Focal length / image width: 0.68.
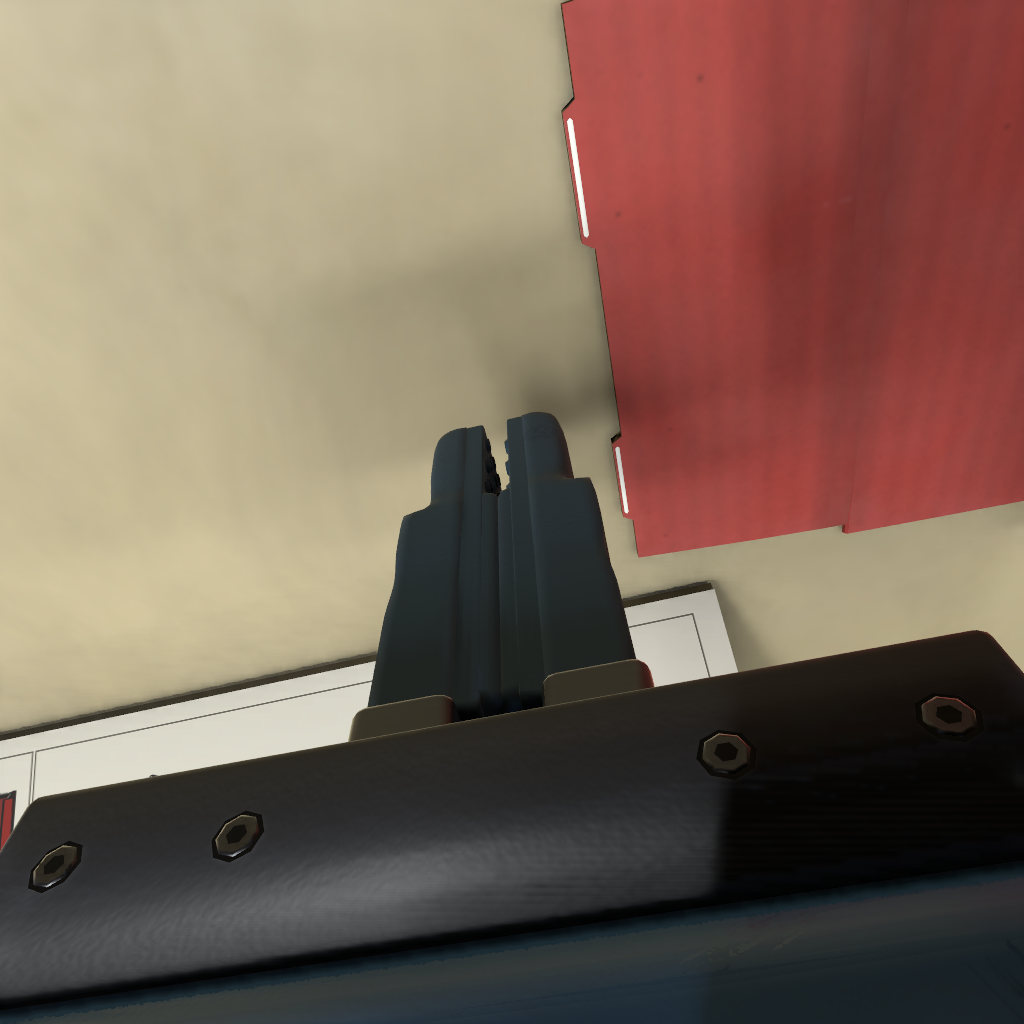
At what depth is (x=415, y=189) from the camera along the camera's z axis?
0.162m

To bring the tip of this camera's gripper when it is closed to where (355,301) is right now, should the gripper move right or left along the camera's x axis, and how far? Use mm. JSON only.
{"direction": "left", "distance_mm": 39}

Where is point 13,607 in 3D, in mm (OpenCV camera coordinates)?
(-167, 32, 239)

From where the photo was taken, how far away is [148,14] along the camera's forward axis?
14.0cm

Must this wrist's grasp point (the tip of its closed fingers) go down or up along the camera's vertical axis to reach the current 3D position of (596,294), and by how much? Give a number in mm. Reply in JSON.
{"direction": "up", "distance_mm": 48}

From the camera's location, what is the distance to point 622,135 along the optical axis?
0.506ft

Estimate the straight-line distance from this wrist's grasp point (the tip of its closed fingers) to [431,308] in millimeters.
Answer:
55

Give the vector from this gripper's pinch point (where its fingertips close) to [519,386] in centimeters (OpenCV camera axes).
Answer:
(0.2, -2.7, 4.2)

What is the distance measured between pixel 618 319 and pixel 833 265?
5.4cm

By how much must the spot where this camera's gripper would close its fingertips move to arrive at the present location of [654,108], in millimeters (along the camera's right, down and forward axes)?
(31, -78, -2)

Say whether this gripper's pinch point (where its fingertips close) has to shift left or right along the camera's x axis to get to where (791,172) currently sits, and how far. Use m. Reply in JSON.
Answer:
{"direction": "right", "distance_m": 0.063}

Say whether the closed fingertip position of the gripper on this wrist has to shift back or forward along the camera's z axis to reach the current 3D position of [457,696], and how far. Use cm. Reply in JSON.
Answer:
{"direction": "back", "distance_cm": 6.8}

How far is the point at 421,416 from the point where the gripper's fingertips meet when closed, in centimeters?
5.6

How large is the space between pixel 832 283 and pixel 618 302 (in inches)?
2.11

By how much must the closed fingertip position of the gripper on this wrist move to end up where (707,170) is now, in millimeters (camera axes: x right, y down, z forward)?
(44, -69, 6)

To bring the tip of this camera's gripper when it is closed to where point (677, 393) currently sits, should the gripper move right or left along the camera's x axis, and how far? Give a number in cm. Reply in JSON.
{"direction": "right", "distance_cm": 4.6}

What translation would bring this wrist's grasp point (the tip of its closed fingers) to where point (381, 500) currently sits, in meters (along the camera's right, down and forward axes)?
(-0.039, 0.004, 0.065)

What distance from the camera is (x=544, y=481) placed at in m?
0.120

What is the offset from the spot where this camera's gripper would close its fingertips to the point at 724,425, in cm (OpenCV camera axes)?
(6.1, -1.7, 5.0)

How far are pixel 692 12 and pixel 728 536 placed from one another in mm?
143
